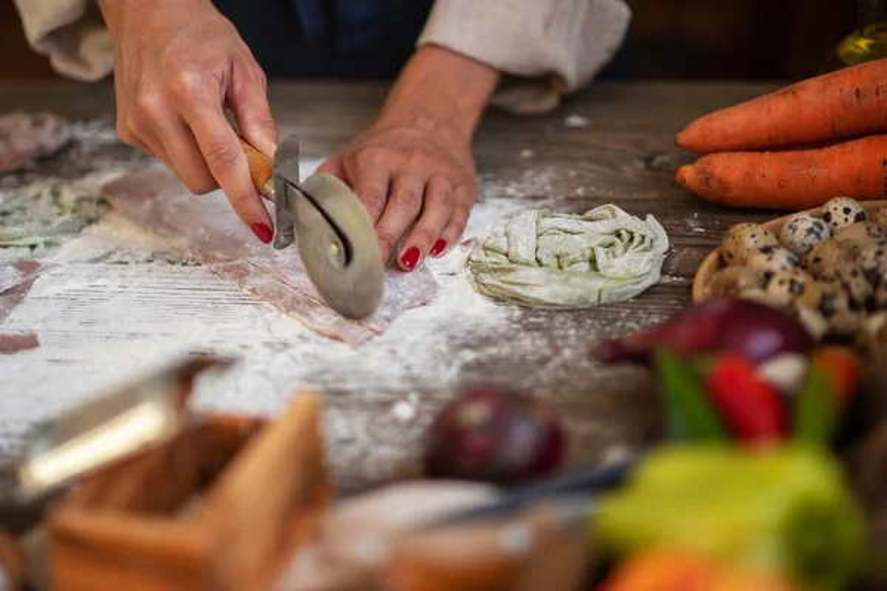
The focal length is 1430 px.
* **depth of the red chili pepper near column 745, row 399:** 68.5 centimeters
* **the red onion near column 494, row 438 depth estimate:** 70.6 centimeters
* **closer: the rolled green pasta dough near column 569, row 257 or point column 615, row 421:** Point column 615, row 421
